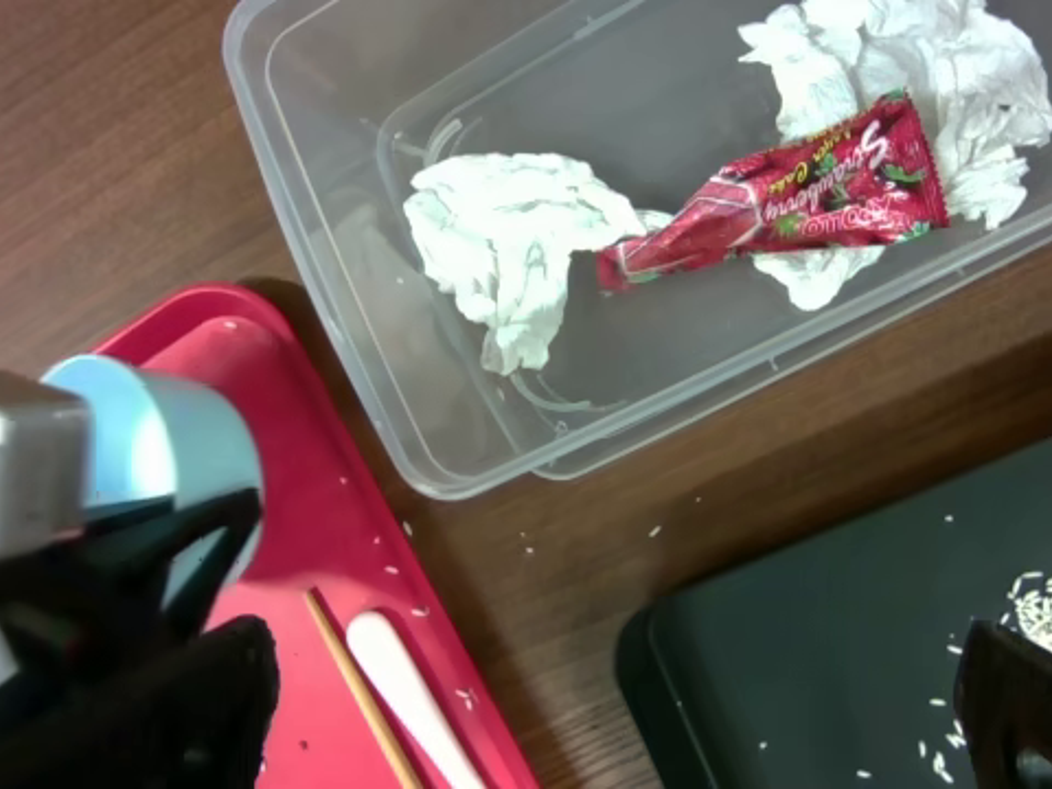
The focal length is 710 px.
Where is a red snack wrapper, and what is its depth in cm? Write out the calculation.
Location: (838, 189)
Endpoints: (599, 267), (929, 157)
Span in the image = sqrt((929 - 599)^2 + (267 - 157)^2) = 348 px
Physical span: about 13.2 cm
Depth = focal length * physical span / span in the image = 710 * 13.2 / 348 = 26.9 cm
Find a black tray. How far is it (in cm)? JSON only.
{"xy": [785, 665], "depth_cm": 29.9}
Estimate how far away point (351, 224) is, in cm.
26.5
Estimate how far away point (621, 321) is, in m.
0.313
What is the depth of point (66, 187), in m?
0.364
